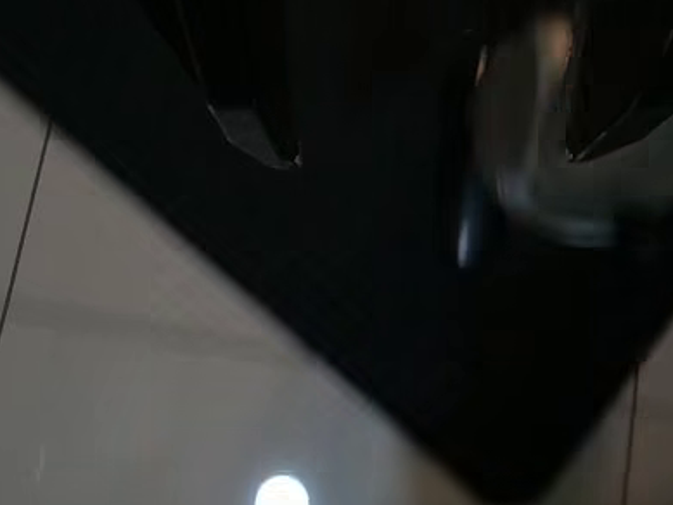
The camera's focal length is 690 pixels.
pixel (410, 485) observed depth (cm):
62.1
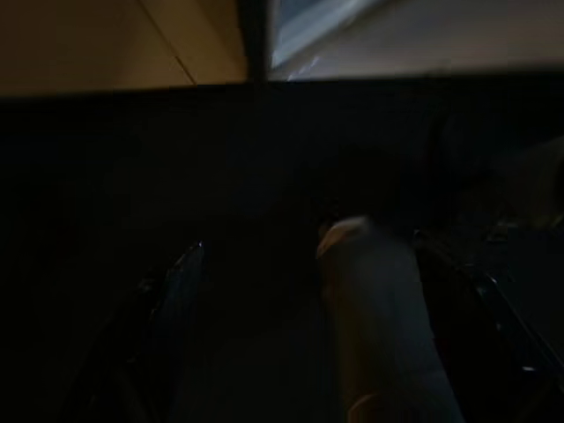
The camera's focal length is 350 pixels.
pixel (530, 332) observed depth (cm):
6.9
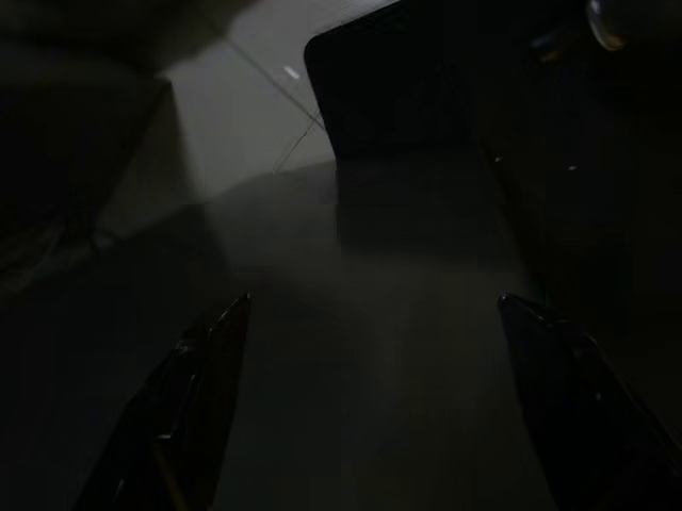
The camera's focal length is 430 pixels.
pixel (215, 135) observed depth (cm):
86.1
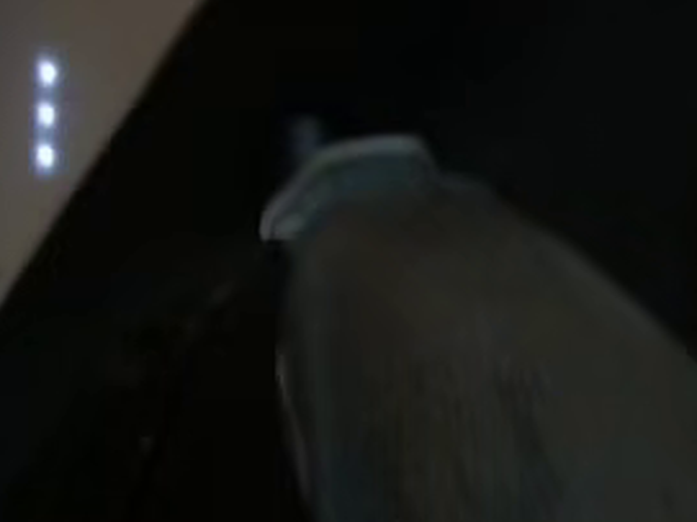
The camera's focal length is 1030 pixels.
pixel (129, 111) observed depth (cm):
60.7
